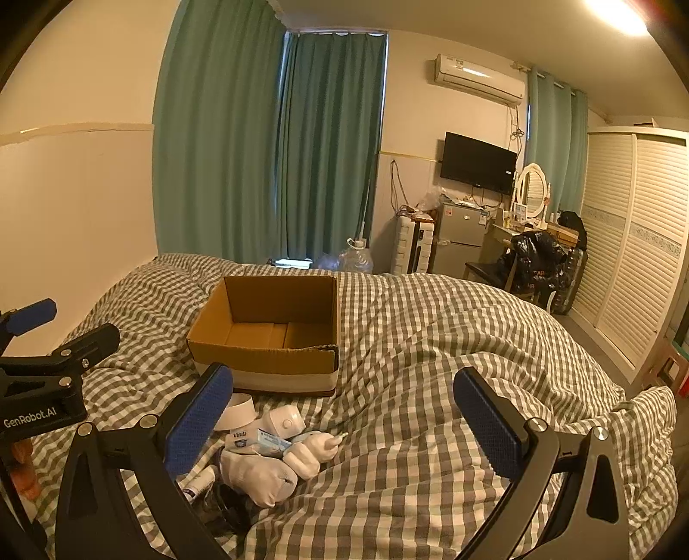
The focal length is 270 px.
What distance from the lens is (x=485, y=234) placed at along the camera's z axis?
6.642 ft

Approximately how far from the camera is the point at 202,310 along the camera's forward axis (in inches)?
14.82

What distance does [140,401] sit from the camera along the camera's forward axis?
0.801ft

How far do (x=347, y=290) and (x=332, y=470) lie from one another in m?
0.442

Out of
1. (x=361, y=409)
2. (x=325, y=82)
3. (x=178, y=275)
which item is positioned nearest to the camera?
(x=361, y=409)

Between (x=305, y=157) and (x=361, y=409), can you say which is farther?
(x=305, y=157)

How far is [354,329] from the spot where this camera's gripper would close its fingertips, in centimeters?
39.4

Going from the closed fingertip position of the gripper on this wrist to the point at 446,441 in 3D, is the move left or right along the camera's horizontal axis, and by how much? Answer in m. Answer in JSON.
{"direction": "right", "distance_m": 0.091}

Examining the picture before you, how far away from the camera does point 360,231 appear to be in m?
2.466

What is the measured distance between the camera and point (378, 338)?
0.469m

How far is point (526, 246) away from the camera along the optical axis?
123.5 centimetres

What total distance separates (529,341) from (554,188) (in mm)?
2547

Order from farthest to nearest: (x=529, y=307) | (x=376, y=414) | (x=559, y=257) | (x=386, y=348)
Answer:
1. (x=559, y=257)
2. (x=529, y=307)
3. (x=386, y=348)
4. (x=376, y=414)

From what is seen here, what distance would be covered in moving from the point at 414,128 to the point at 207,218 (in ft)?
6.104

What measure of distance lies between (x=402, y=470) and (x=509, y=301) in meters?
0.429

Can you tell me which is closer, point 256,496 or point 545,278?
point 256,496

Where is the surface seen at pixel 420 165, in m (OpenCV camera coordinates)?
(0.676, -1.102, 2.124)

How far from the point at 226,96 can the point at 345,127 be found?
47.50 inches

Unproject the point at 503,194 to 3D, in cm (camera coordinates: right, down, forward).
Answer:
(149.2, -89.6, 206.7)

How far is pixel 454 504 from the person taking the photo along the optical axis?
0.136 metres

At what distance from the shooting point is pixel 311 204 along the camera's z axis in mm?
2431

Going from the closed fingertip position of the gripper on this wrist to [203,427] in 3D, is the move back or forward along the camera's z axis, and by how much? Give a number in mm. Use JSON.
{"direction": "back", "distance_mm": 54}

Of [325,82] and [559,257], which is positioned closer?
[559,257]

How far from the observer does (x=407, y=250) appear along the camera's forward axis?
6.621ft

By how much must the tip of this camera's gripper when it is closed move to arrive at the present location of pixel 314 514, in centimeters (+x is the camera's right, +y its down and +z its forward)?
(-2.5, 14.0, 2.2)

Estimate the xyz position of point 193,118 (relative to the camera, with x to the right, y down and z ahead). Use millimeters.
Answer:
(-766, -865, 979)

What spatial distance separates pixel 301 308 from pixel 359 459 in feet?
1.110
